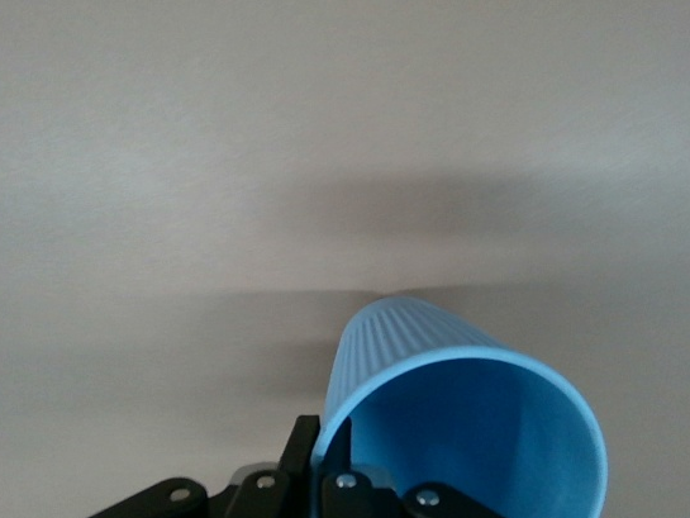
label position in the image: label not visible
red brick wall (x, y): not found
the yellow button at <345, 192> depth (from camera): not visible
